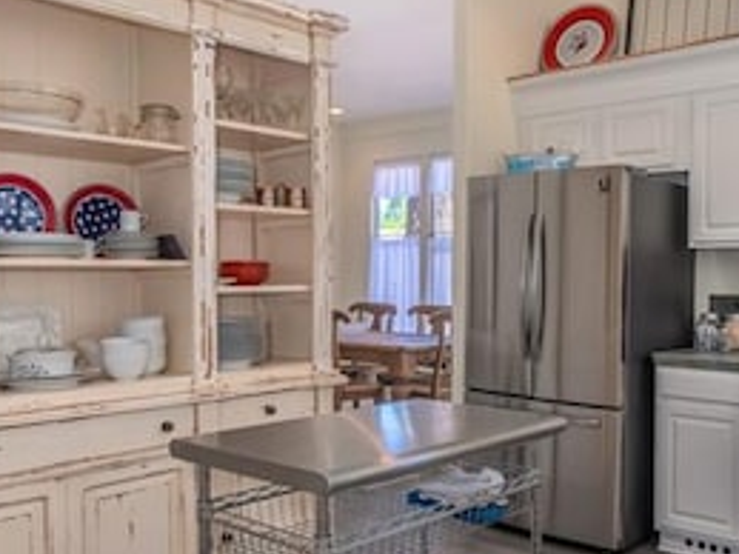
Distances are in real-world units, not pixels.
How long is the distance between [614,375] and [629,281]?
0.43 metres

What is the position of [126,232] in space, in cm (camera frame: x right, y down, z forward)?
(-75, -14, 268)

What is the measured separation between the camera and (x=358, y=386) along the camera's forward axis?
6221 millimetres

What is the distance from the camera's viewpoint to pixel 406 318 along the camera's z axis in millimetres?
8596

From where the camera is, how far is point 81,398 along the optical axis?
2.42 meters

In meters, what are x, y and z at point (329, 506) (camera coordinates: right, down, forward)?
(-0.07, 0.43, 1.50)

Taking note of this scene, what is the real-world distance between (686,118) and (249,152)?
6.72ft

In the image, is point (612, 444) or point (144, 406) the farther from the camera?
point (612, 444)

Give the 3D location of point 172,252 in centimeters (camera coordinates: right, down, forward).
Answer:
(-63, -7, 275)

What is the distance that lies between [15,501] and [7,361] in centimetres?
47

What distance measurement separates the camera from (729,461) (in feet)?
10.8

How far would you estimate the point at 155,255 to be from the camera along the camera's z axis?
2729 mm

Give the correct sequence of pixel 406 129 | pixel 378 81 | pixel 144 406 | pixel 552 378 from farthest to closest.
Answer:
1. pixel 406 129
2. pixel 378 81
3. pixel 552 378
4. pixel 144 406

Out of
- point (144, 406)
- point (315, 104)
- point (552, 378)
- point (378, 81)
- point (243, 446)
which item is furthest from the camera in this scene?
point (378, 81)

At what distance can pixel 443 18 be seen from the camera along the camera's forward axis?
5.55 metres

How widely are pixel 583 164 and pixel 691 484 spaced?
5.52 ft

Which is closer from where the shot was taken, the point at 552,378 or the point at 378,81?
the point at 552,378

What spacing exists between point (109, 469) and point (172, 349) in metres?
0.47

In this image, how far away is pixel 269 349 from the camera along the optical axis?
324 centimetres

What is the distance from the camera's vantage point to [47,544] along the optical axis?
2.33m

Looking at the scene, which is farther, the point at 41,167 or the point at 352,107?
the point at 352,107

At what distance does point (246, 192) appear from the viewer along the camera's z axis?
299 centimetres

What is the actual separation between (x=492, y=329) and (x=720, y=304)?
1152mm
